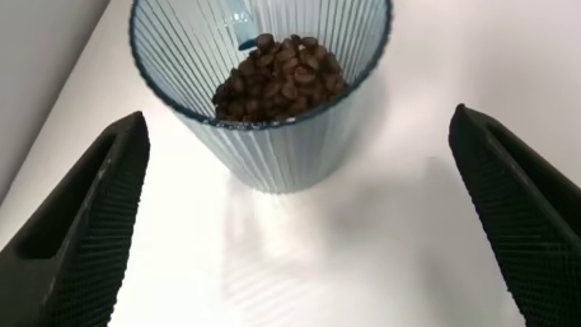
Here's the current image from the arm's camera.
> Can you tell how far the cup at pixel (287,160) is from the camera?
I'd say 15.1 centimetres.
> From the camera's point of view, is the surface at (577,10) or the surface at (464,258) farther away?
The surface at (577,10) is deeper.
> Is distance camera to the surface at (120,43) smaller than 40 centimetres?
Yes
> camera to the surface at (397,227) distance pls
It's about 20.8 centimetres away.
